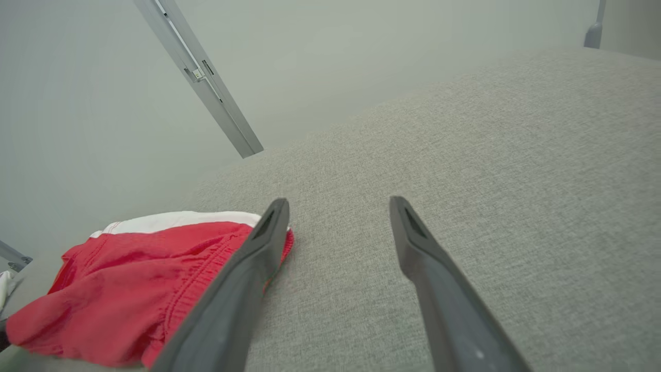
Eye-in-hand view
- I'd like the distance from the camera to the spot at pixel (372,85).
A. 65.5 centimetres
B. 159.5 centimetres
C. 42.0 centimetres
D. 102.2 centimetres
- A. 65.5 centimetres
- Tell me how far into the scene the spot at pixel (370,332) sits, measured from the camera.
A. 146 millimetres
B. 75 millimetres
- A. 146 millimetres
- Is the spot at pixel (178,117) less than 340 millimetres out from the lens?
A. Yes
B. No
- B. No
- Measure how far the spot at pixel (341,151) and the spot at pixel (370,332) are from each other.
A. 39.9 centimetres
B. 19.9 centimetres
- B. 19.9 centimetres
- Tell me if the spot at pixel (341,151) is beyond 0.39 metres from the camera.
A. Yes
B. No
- B. No
